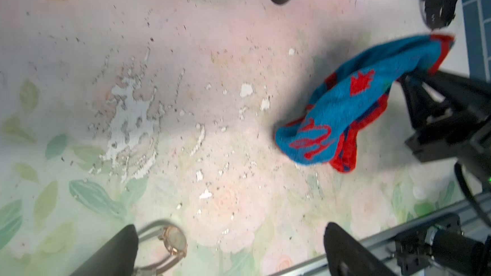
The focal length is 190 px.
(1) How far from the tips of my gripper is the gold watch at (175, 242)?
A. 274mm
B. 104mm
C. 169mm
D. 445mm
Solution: C.
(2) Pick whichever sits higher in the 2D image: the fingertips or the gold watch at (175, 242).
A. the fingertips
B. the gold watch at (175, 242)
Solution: A.
